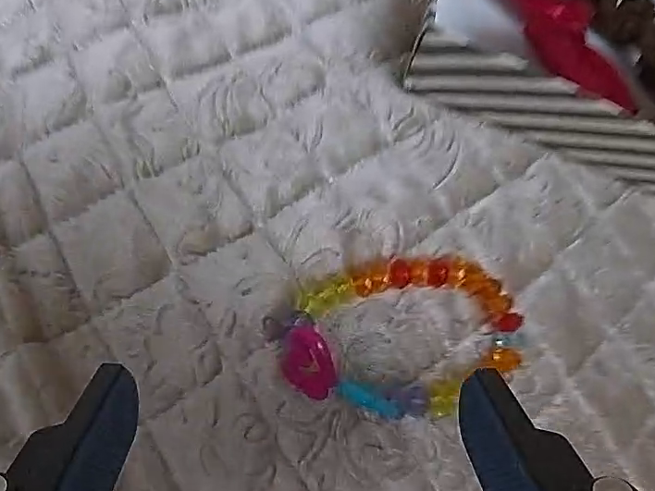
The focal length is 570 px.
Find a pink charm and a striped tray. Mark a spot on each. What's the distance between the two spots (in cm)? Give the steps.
Pink charm: at (305, 362), depth ≈ 16.3 cm
Striped tray: at (470, 54), depth ≈ 19.4 cm
Difference in the image plane ≈ 12.0 cm
Depth difference = 19.4 - 16.3 = 3.1 cm
Straight-line distance = sqrt(difference in the image plane^2 + depth difference^2) = sqrt(12.0^2 + 3.1^2) = 12.4 cm
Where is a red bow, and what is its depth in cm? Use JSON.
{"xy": [599, 79], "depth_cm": 21.3}
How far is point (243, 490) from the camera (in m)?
0.146
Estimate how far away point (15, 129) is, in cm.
18.9
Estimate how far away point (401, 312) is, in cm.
17.9
